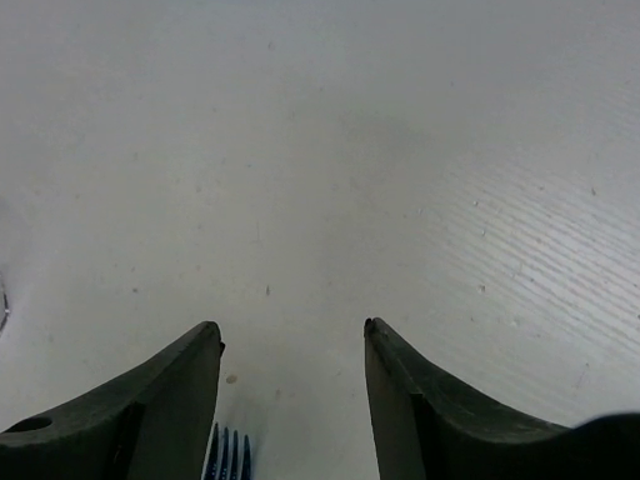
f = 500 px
<question>At what distance from the camera does the point at column 535, row 93 appear?</question>
<answer>Approx. 0.23 m</answer>
<question>How far does the point at column 499, row 26 sit from the point at column 56, row 310?</question>
<answer>Approx. 0.27 m</answer>
<question>Range to the point at column 455, row 470?</question>
<answer>Approx. 0.06 m</answer>
<question>At what distance from the camera does the point at column 56, row 310 appear?</question>
<answer>Approx. 0.26 m</answer>
<question>From this vantage point, how far off is the point at column 635, row 219?</question>
<answer>Approx. 0.21 m</answer>
<question>Is the gap between the camera and the point at column 499, row 26 smaller than 0.6 m? Write 1 for yes and 0 for no.</question>
<answer>1</answer>
<question>What distance separates the point at column 635, row 219 from the point at column 455, row 470?</question>
<answer>Approx. 0.20 m</answer>
<question>Which is at a greater distance from the camera, the point at column 104, row 440 or the point at column 328, row 121?</question>
<answer>The point at column 328, row 121</answer>
